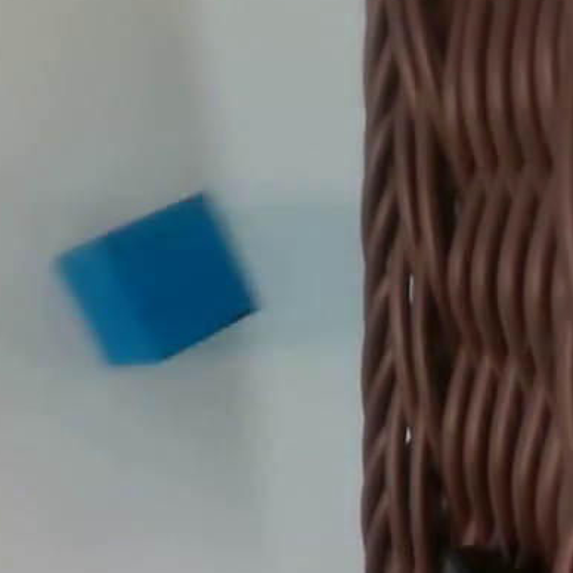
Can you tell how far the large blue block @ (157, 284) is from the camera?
It's 324 millimeters away.

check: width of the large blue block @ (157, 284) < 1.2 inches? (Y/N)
N.

